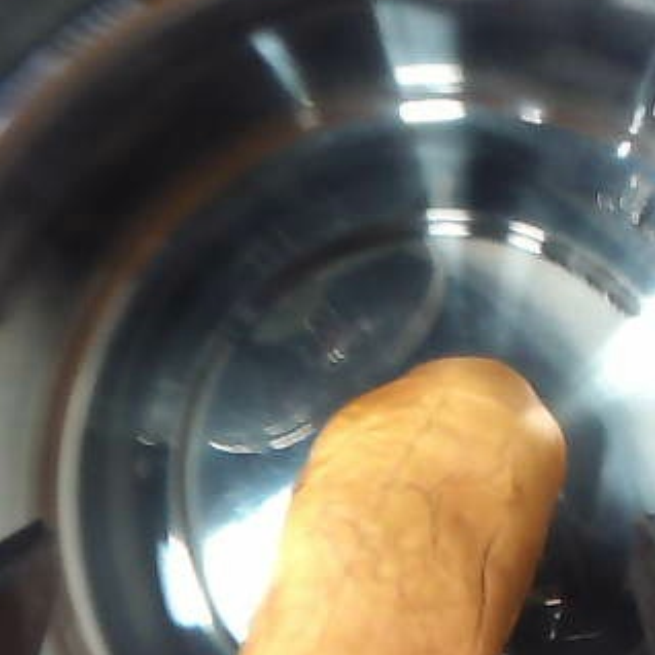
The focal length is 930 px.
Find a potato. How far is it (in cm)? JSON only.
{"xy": [408, 561], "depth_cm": 16.8}
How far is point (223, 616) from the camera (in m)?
0.245
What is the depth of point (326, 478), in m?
0.177
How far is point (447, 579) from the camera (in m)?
0.167
